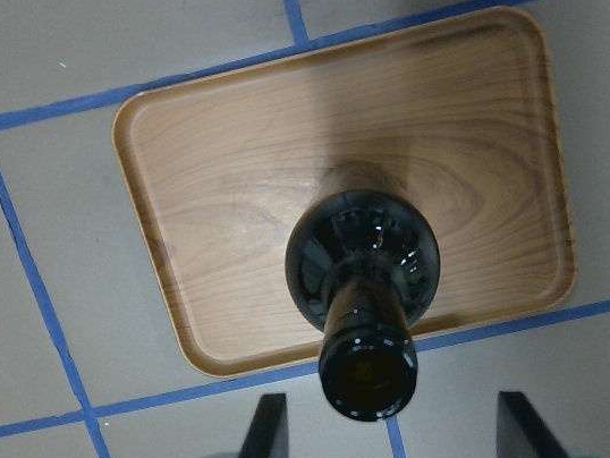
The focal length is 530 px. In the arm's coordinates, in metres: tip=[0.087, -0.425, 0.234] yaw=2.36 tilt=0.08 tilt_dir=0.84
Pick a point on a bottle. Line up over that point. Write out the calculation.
Bottle: pixel (363, 257)
Where the gripper would land: (388, 403)
Offset right in the picture ≈ -0.006 m
Offset up in the picture ≈ 0.033 m
Picture right, in the arm's axes = (cos(yaw), sin(yaw)) = (cos(2.36), sin(2.36)) = (-0.710, 0.704)
Picture up, in the arm's axes = (-sin(yaw), cos(yaw)) = (-0.704, -0.710)
Move = offset right * picture right + offset up * picture up = -0.006 * (-0.710, 0.704) + 0.033 * (-0.704, -0.710) = (-0.019, -0.028) m
New position = tip + move = (0.087, -0.425) + (-0.019, -0.028) = (0.068, -0.453) m
Length of the move = sqrt((-0.019)^2 + (-0.028)^2) = 0.034 m
Lined up to begin with (within 0.02 m)? 0.034 >= 0.02, so no
